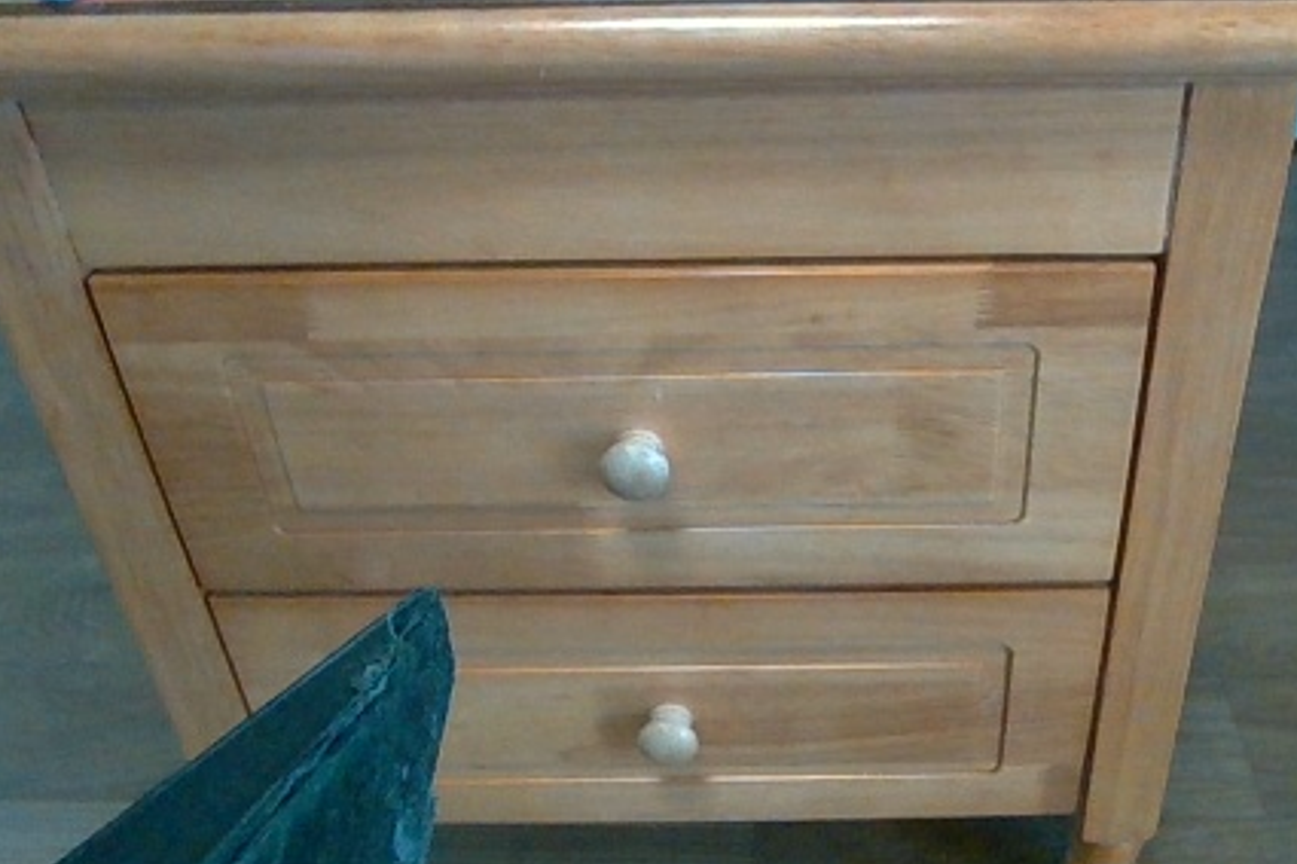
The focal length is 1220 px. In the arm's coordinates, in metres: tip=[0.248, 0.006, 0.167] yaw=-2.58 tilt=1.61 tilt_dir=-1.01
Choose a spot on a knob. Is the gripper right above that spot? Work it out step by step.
Knob: at (639, 462)
Going straight down, the gripper lands: below the image
Gap right in the image ≈ -0.085 m
Gap up in the image ≈ 0.292 m
Image right, in the arm's axes = (cos(yaw), sin(yaw)) = (cos(-2.58), sin(-2.58)) = (-0.846, -0.533)
Image up, in the arm's axes = (-sin(yaw), cos(yaw)) = (0.533, -0.846)
Move = gap right · image right + gap up · image up = -0.085 · (-0.846, -0.533) + 0.292 · (0.533, -0.846) = (0.228, -0.202) m
Target = tip + move = (0.248, 0.006) + (0.228, -0.202) = (0.476, -0.196) m
Length of the move = √(0.228² + (-0.202)²) = 0.305 m
Lined up (within 0.02 m)? 0.305 ≥ 0.02, so no
